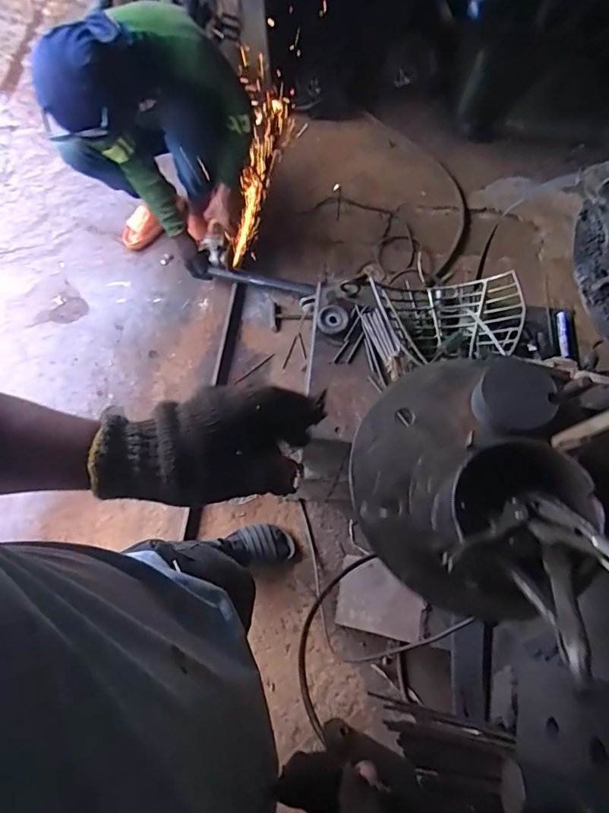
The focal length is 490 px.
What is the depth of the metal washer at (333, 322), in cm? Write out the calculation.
Opposite edges: (316, 320), (349, 320)
Real span ≈ 6.1 cm
Span in the image = 349 - 316 = 33 px
Distance = focal length * real span / span in the image = 490 * 6.1 / 33 = 90.6 cm
